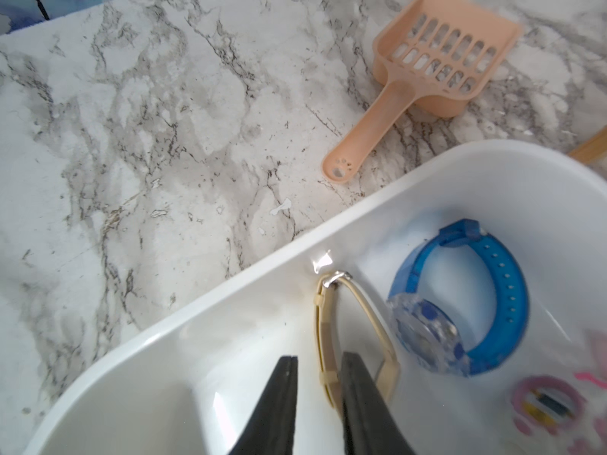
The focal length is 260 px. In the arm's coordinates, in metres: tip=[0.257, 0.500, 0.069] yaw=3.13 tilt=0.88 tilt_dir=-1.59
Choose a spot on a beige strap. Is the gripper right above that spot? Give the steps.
Beige strap: pixel (327, 355)
Where the gripper would land: (312, 364)
Offset right in the image: about 0.008 m
Offset up in the image: about 0.004 m
Image right, in the arm's axes = (cos(yaw), sin(yaw)) = (cos(3.13), sin(3.13)) = (-1.000, 0.012)
Image up, in the arm's axes = (-sin(yaw), cos(yaw)) = (-0.012, -1.000)
Move = offset right * image right + offset up * image up = 0.008 * (-1.000, 0.012) + 0.004 * (-0.012, -1.000) = (-0.008, -0.004) m
New position = tip + move = (0.257, 0.500) + (-0.008, -0.004) = (0.249, 0.496) m
Length of the move = sqrt((-0.008)^2 + (-0.004)^2) = 0.009 m
Lined up (within 0.02 m)? 0.009 < 0.02, so yes
